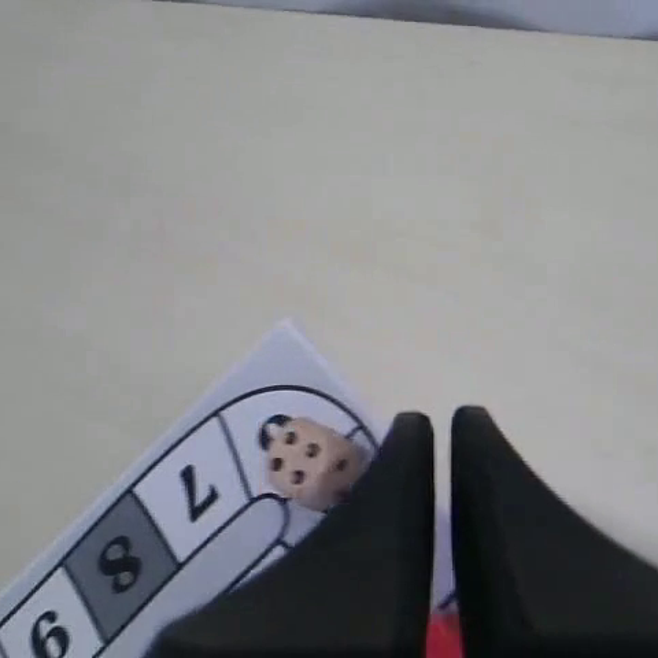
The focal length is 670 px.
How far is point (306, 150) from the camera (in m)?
0.366
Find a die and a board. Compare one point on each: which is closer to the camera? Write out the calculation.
Die: at (315, 465), depth ~ 26.4 cm
Board: at (193, 521), depth ~ 30.5 cm
Compare the depths: 26.4 < 30.5
Closer to the camera: die
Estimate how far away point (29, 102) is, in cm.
45.8
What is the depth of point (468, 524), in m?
0.092
